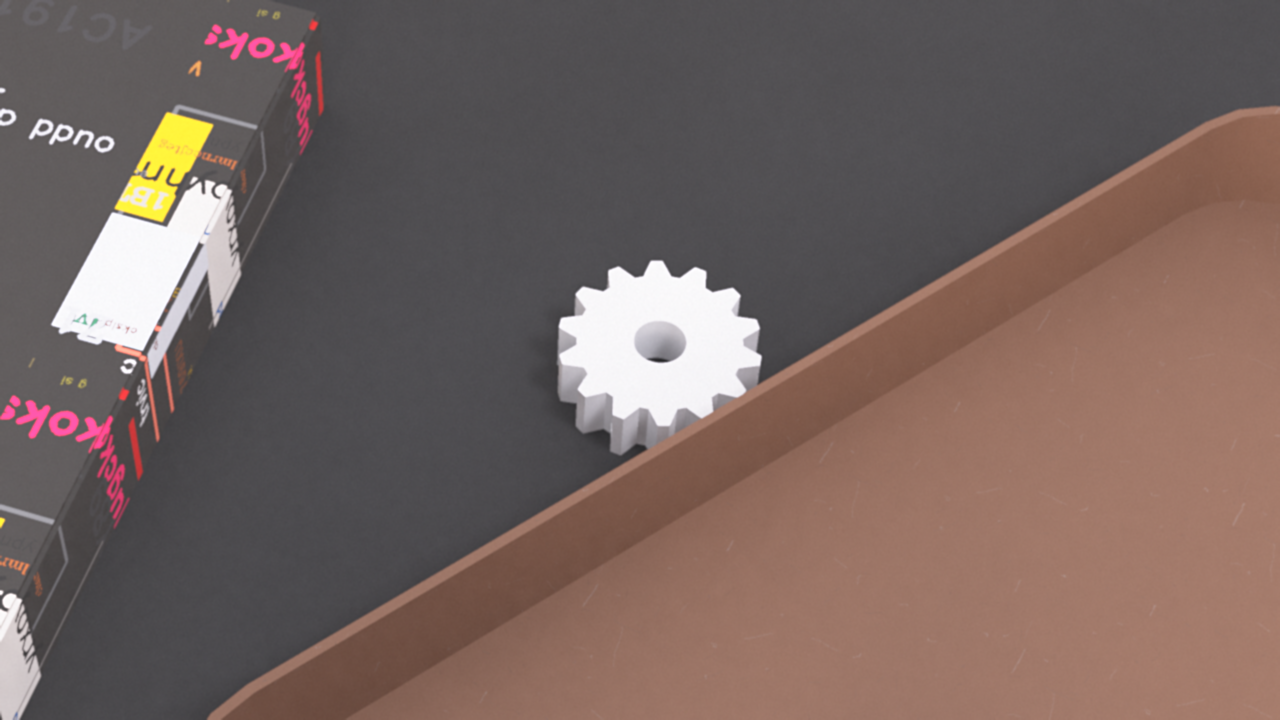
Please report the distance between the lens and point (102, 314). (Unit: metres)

0.528 m

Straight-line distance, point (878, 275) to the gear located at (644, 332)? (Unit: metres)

0.056 m

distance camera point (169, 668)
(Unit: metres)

0.516 m

